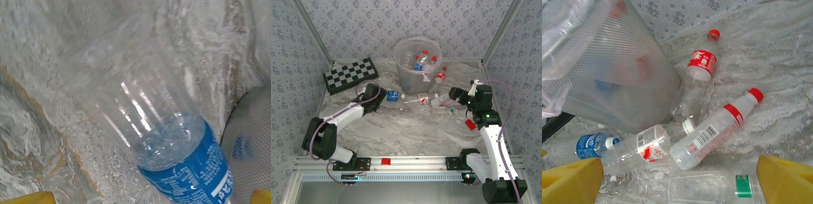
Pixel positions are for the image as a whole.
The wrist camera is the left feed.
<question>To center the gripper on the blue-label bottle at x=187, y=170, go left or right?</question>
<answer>Right.</answer>
